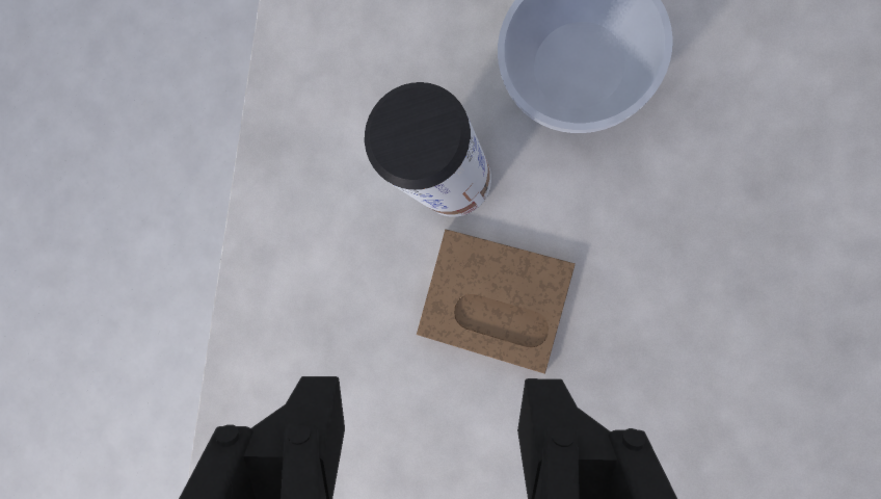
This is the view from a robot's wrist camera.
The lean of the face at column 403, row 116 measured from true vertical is 90°.
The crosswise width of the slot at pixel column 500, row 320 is 0.025 m.
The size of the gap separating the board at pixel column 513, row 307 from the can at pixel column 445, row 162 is 0.009 m.
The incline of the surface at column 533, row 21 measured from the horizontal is 49°.
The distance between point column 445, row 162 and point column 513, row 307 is 0.152 m.
